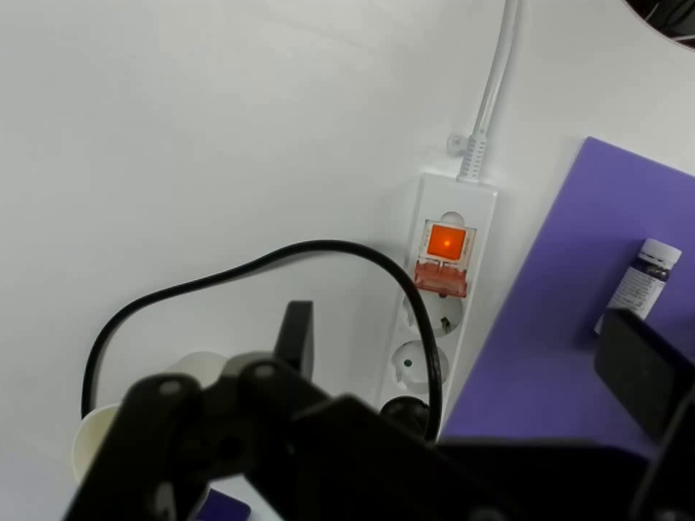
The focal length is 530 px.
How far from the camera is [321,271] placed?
1.296 feet

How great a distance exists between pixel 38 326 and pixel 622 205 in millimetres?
455

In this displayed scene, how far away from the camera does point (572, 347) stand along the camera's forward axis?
38.2 centimetres

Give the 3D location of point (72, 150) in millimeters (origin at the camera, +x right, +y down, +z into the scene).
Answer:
(-205, -82, 400)

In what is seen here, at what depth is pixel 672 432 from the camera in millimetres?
89

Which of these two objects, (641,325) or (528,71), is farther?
(528,71)

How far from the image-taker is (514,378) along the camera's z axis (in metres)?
0.39

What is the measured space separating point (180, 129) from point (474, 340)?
26.3 cm

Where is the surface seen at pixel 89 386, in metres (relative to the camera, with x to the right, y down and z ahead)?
(-0.213, 0.105, 0.444)

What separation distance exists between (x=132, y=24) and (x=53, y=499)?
409mm

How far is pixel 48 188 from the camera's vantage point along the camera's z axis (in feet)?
1.34

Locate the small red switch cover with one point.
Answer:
[440,281]

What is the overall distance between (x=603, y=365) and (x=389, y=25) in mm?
274

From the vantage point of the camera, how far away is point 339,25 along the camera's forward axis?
0.35 metres

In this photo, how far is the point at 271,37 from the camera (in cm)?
36.1

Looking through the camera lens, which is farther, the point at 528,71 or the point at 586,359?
the point at 586,359

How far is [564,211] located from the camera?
36.1 centimetres

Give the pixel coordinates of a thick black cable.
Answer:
(327, 247)

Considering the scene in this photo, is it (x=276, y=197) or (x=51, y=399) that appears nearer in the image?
(x=276, y=197)
